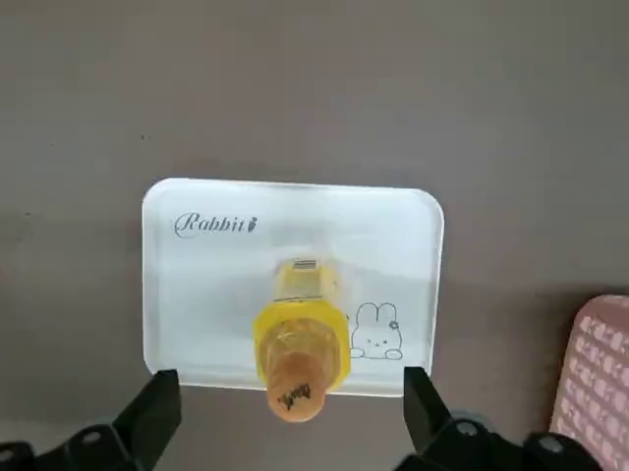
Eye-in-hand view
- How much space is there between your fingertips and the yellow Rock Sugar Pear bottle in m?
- 0.057 m, roughly.
